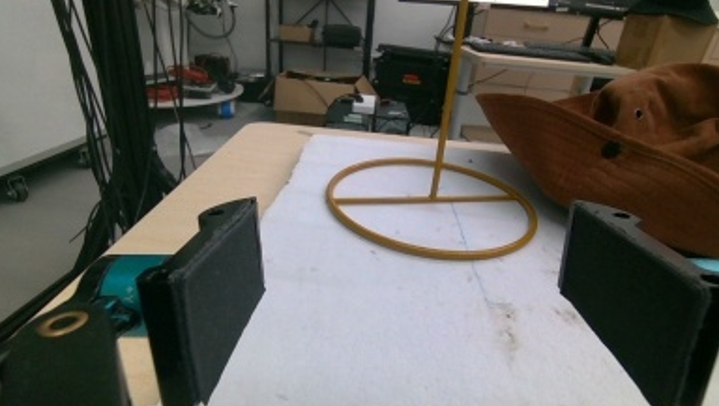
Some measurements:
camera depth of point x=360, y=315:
201 millimetres.
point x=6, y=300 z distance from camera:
1119 millimetres.
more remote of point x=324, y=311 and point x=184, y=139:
Point x=184, y=139.
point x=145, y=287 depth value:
65 millimetres.
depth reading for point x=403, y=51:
2765 millimetres.
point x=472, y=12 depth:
1694 millimetres.
